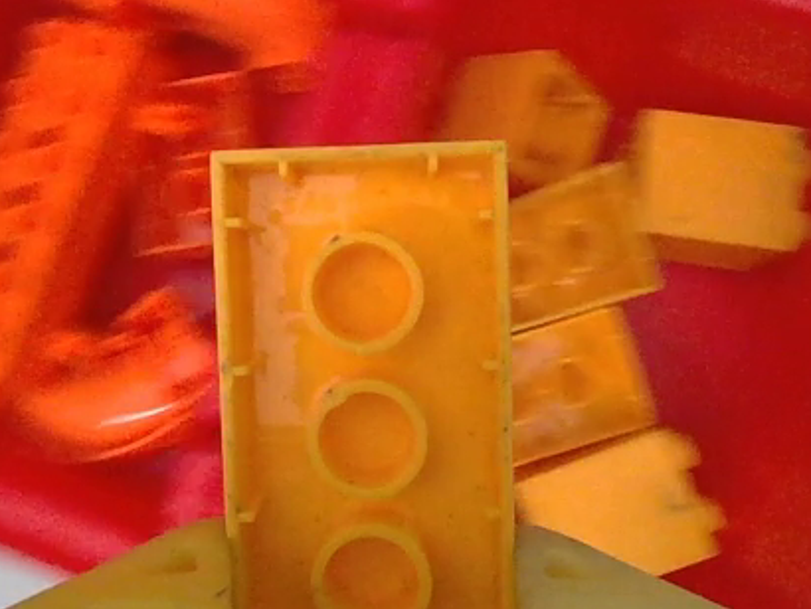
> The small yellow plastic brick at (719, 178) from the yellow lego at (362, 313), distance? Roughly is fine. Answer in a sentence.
The distance from the small yellow plastic brick at (719, 178) to the yellow lego at (362, 313) is 14 cm.
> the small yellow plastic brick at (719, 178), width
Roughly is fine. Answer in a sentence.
The physical width of the small yellow plastic brick at (719, 178) comes out to 4 cm.
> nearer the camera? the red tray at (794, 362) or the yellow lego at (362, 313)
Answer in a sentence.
Of the red tray at (794, 362) and the yellow lego at (362, 313), nearest the camera position is the yellow lego.
